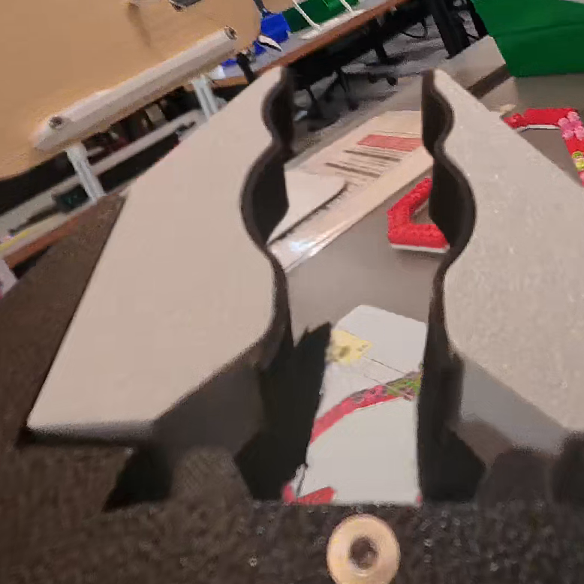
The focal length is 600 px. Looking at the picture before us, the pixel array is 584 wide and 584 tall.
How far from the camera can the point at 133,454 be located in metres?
0.070

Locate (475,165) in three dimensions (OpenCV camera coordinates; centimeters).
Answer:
(3.1, -2.2, 9.6)

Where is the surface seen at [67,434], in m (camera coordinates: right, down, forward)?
(-0.022, 0.013, 0.071)

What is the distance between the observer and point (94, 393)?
73 mm

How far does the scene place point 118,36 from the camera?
0.502m

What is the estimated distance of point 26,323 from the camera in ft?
0.265

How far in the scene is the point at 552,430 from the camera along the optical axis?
2.62 inches

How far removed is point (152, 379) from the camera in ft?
0.243

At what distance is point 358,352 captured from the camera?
13.22 inches

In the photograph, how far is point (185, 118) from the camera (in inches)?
92.86

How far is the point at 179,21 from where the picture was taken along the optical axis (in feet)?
1.763

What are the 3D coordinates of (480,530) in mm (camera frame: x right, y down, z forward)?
(17, 19, 57)
